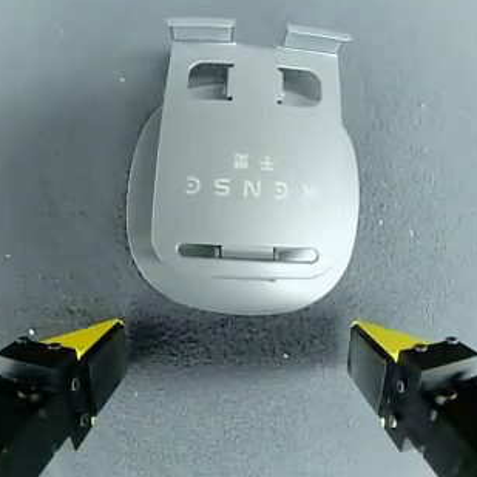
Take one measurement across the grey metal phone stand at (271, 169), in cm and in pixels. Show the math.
Actual span ~ 8.3 cm
Opposite edges: (133, 160), (356, 175)
Span in pixels = sqrt((356 - 133)**2 + (175 - 160)**2) = 224 px
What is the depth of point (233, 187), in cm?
9.7
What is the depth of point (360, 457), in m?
0.108
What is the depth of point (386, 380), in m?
0.075
